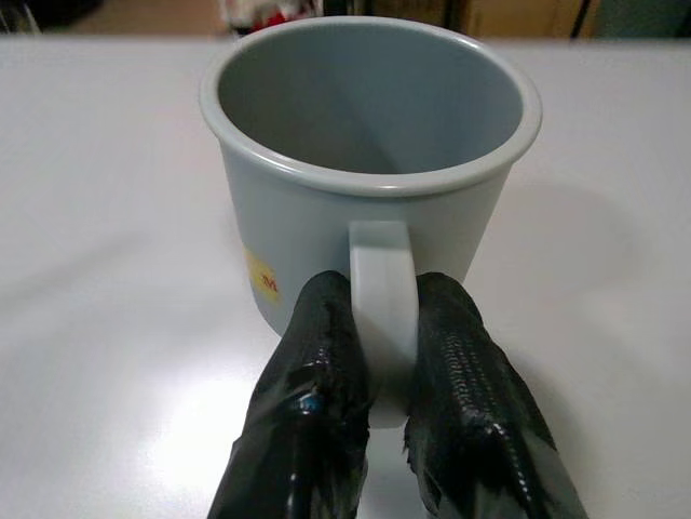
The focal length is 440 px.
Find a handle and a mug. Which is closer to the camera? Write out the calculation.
Handle: pixel (382, 269), depth ≈ 8.0 cm
Mug: pixel (373, 134), depth ≈ 16.2 cm
Comparison: 8.0 < 16.2
Answer: handle
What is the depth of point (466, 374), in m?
0.061
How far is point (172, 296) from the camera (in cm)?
18.8
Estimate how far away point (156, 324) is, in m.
0.179
